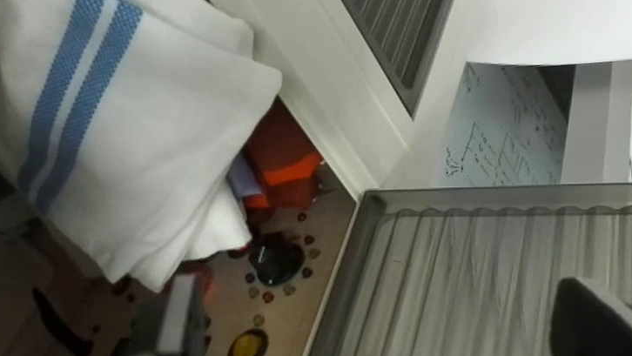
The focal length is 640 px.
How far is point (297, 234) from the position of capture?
32.7 cm

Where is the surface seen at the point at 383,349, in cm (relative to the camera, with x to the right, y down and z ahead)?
(2.7, 6.9, 25.4)

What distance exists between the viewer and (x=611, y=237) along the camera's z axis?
0.860 feet

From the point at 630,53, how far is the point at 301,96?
38.0 cm

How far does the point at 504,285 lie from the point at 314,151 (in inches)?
4.09

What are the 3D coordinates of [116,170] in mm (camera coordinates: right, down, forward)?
(-88, -4, 276)

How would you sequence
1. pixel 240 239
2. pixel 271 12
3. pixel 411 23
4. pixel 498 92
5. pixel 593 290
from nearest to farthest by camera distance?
pixel 593 290 → pixel 271 12 → pixel 240 239 → pixel 411 23 → pixel 498 92

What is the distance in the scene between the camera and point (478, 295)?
0.259 metres

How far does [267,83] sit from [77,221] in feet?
0.400

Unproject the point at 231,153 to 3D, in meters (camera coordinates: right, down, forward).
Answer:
(-0.036, -0.010, 0.270)

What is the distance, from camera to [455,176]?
103.9 centimetres

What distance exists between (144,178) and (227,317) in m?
0.086

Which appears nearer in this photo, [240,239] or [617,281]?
[617,281]

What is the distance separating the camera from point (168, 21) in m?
0.245

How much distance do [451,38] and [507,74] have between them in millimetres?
933

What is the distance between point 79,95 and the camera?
0.259m

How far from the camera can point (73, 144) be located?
0.273 metres

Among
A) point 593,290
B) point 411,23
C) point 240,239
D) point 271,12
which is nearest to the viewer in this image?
point 593,290

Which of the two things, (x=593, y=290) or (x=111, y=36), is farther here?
(x=111, y=36)

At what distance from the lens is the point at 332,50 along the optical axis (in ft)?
1.001

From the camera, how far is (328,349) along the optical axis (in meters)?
0.260

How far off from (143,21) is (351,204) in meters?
0.134

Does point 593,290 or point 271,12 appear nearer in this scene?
point 593,290
